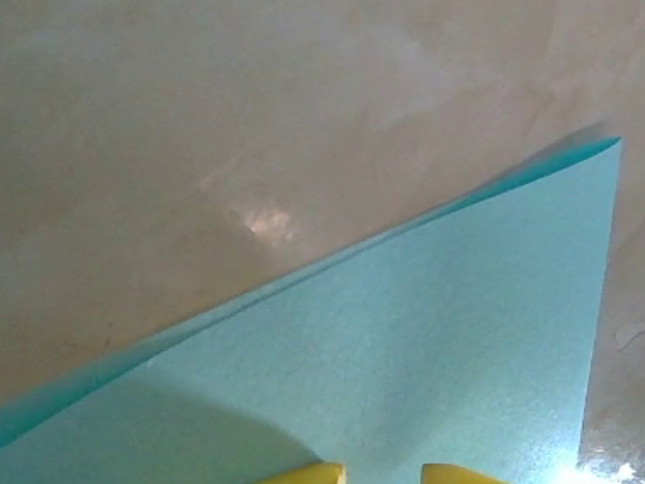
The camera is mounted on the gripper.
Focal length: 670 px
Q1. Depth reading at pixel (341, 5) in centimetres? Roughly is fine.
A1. 6 cm

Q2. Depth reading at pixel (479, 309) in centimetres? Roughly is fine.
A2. 10 cm

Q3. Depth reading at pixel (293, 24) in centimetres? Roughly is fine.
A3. 6 cm

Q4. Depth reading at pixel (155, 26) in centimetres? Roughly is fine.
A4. 6 cm

